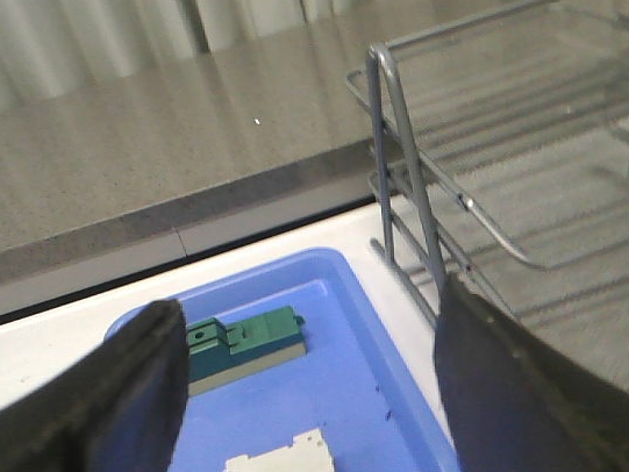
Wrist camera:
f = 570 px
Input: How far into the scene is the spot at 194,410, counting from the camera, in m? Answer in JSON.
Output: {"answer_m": 0.522}
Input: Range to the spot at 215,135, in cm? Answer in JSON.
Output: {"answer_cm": 81.8}
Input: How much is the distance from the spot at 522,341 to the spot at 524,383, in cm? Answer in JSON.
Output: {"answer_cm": 0.9}
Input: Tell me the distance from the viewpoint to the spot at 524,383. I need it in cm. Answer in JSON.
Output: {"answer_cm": 8.2}
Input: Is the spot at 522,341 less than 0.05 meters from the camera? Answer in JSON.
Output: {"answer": false}
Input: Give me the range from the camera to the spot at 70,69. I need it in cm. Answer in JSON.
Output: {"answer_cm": 117.9}
